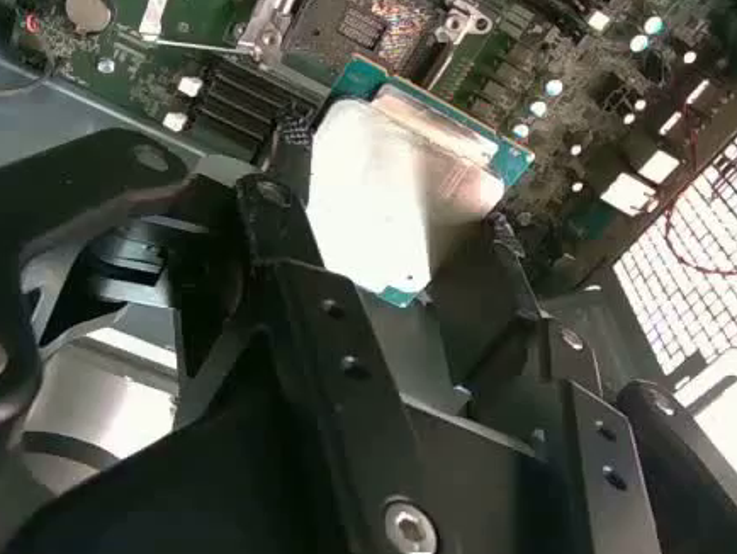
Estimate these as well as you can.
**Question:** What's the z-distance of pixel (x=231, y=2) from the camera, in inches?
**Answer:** About 11.6 inches

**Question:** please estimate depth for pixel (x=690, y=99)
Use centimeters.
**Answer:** About 31.1 centimeters

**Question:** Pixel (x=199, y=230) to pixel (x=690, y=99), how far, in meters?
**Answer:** About 0.280 meters

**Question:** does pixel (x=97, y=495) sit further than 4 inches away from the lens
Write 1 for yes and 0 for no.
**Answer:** 0

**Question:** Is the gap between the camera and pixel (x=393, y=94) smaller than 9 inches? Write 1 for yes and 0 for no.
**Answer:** 1

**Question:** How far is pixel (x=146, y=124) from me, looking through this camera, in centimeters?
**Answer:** About 32.5 centimeters

